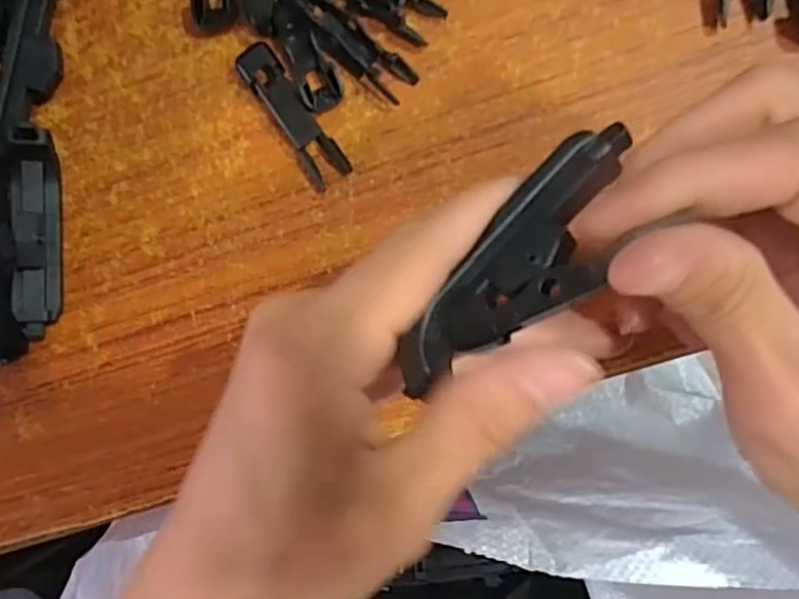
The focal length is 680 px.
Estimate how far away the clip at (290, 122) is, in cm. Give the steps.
Edge pixels: (255, 42), (344, 176)
Physical size ~ 5.7 cm
Apparent size = sqrt((344 - 255)**2 + (176 - 42)**2) = 161 px
Depth = focal length * physical size / apparent size = 680 * 5.7 / 161 = 24.1 cm
